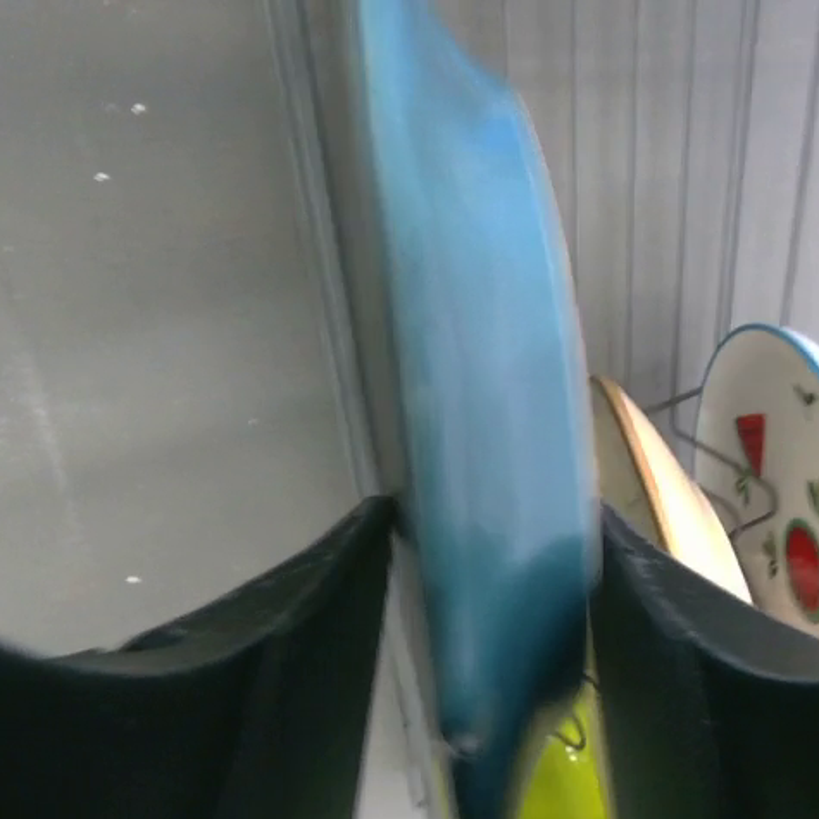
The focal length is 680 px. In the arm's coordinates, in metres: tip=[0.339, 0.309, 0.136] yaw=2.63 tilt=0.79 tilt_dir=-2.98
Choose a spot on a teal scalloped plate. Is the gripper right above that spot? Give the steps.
Teal scalloped plate: pixel (469, 378)
Spot straight below the gripper: (279, 370)
Error right in the image ~ -0.015 m, after correcting for the viewing angle (in raw pixels, the point is right of the landing spot)
Error up in the image ~ 0.039 m
Image right, in the arm's axes = (cos(yaw), sin(yaw)) = (cos(2.63), sin(2.63)) = (-0.872, 0.490)
Image up, in the arm's axes = (-sin(yaw), cos(yaw)) = (-0.490, -0.872)
Move = error right * image right + error up * image up = -0.015 * (-0.872, 0.490) + 0.039 * (-0.490, -0.872) = (-0.006, -0.041) m
Target = tip + move = (0.339, 0.309) + (-0.006, -0.041) = (0.333, 0.268) m
Length of the move = sqrt((-0.006)**2 + (-0.041)**2) = 0.041 m
Lined up (within 0.02 m)? 0.041 >= 0.02, so no
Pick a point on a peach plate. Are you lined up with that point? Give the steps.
Peach plate: pixel (650, 476)
Spot straight below the gripper: (279, 370)
Error right in the image ~ 0.047 m
Error up in the image ~ -0.004 m
Image right, in the arm's axes = (cos(yaw), sin(yaw)) = (cos(2.63), sin(2.63)) = (-0.872, 0.490)
Image up, in the arm's axes = (-sin(yaw), cos(yaw)) = (-0.490, -0.872)
Move = error right * image right + error up * image up = 0.047 * (-0.872, 0.490) + (-0.004) * (-0.490, -0.872) = (-0.039, 0.027) m
Target = tip + move = (0.339, 0.309) + (-0.039, 0.027) = (0.300, 0.336) m
Length of the move = sqrt((-0.039)**2 + 0.027**2) = 0.047 m
Lined up (within 0.02 m)? 0.047 >= 0.02, so no
